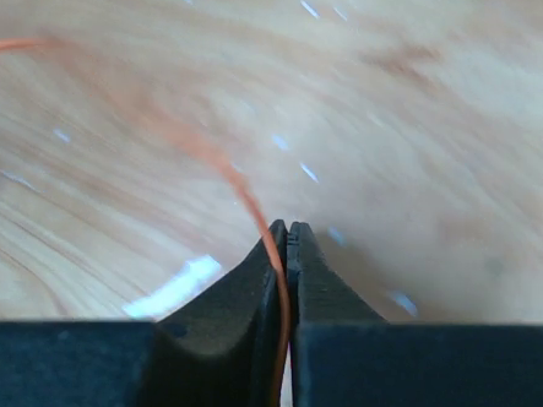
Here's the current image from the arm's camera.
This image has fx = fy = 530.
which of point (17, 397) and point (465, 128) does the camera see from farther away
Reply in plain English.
Point (465, 128) lies farther out.
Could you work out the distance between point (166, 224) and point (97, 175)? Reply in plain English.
My estimate is 3.4 cm.
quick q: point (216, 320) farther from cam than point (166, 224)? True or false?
False.
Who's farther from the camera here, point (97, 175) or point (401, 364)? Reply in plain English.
The more distant is point (97, 175).
